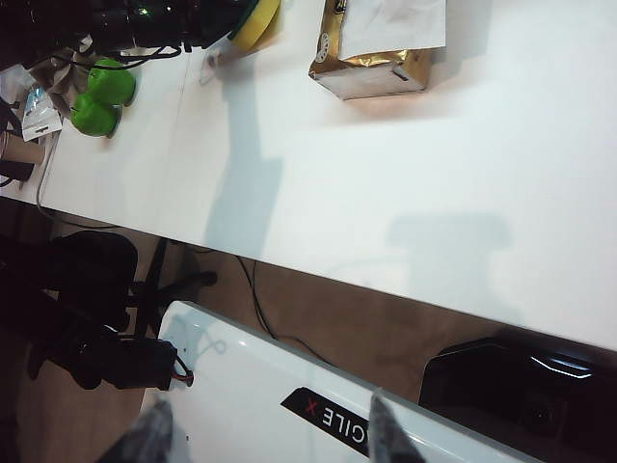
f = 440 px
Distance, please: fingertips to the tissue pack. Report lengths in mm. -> 314
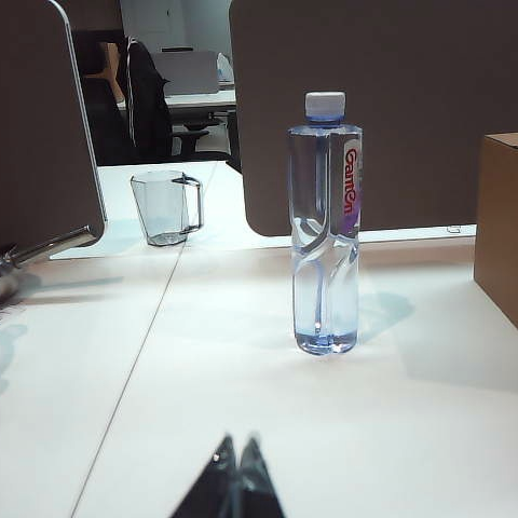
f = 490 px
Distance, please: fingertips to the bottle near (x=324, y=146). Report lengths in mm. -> 326
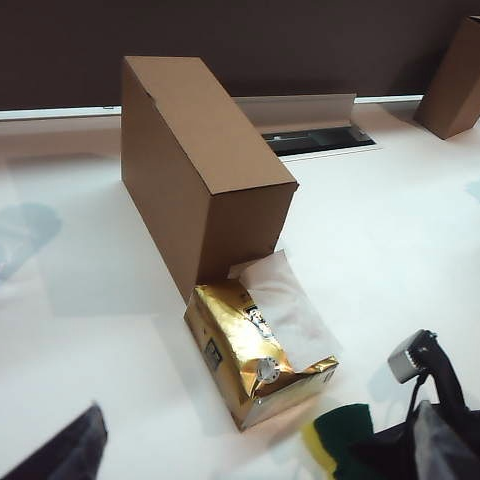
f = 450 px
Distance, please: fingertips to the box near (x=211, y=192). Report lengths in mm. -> 309
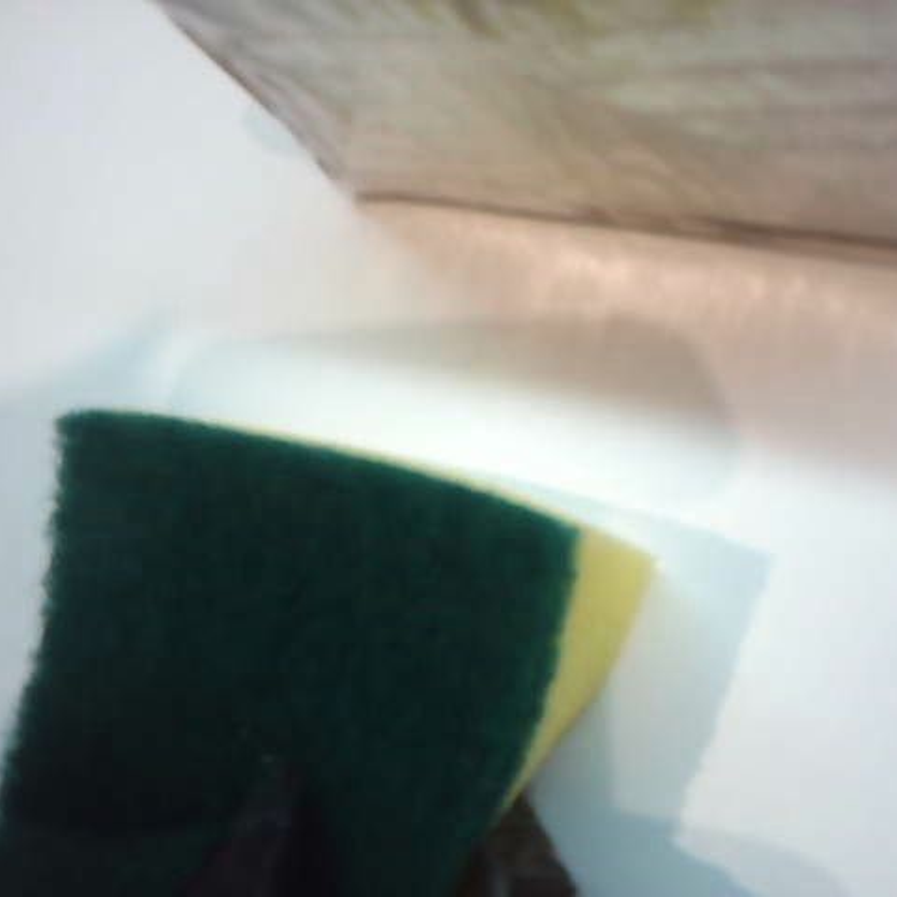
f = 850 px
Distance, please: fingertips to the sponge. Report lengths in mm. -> 22
